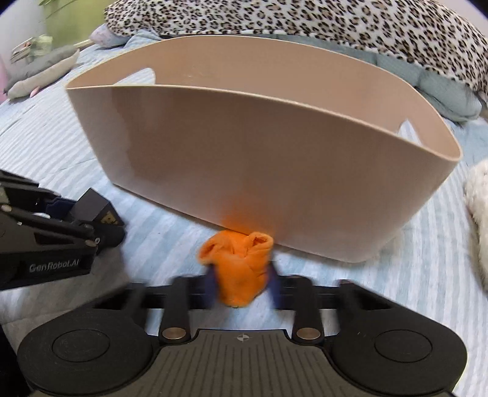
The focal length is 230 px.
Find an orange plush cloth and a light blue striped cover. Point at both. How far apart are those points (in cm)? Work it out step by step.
Orange plush cloth: at (239, 256), depth ≈ 13.3 cm
Light blue striped cover: at (426, 269), depth ≈ 16.2 cm
Gap in the image plane ≈ 18.0 cm
Depth gap = 16.2 - 13.3 = 2.9 cm
Distance = sqrt(gap in the image plane^2 + depth gap^2) = sqrt(18.0^2 + 2.9^2) = 18.2 cm
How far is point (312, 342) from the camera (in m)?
0.054
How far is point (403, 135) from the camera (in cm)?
17.2
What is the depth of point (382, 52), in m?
0.405
